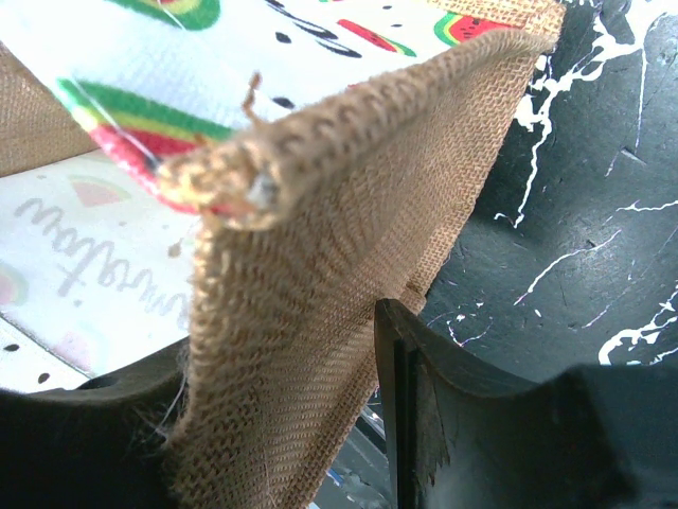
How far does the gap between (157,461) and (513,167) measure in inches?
6.18

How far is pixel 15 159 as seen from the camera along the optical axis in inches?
7.98

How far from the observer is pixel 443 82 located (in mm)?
90

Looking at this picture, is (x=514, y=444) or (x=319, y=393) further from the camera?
(x=319, y=393)

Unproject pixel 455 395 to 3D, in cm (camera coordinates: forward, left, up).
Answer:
(6.1, -1.7, -2.0)

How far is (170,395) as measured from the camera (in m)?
0.066

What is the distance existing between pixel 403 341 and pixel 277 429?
4.1 centimetres

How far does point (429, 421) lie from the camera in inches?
2.87

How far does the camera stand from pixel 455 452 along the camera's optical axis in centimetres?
6.0

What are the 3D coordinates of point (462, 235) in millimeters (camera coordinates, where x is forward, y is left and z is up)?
(189, -55, 10)

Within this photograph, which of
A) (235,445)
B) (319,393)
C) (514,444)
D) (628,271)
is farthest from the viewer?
(628,271)

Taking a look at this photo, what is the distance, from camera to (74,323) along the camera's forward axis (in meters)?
0.163

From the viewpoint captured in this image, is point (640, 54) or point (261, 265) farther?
point (640, 54)

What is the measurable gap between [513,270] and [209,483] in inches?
5.95

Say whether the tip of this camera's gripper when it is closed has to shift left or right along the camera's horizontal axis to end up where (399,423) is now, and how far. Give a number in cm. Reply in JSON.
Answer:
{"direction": "right", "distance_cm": 2.3}

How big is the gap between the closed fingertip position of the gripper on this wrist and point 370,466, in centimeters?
21.4

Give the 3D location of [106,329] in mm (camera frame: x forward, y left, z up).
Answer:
(166, 93, -28)

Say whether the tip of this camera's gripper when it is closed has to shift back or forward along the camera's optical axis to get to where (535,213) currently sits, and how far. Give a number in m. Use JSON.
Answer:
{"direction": "forward", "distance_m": 0.021}

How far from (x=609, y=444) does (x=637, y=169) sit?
14.9 cm

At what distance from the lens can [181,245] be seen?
0.205m

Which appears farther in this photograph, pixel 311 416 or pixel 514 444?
pixel 311 416

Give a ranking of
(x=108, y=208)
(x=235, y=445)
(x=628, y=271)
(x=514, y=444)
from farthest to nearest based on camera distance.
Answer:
1. (x=108, y=208)
2. (x=628, y=271)
3. (x=235, y=445)
4. (x=514, y=444)

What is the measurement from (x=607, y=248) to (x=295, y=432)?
13.7 cm

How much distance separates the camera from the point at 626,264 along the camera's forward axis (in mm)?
162

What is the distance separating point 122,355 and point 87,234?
0.069 meters

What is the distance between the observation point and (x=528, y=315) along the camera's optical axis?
0.192 metres

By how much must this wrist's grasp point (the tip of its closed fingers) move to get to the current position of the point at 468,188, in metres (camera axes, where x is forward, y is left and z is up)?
(0.021, -0.061, 0.045)
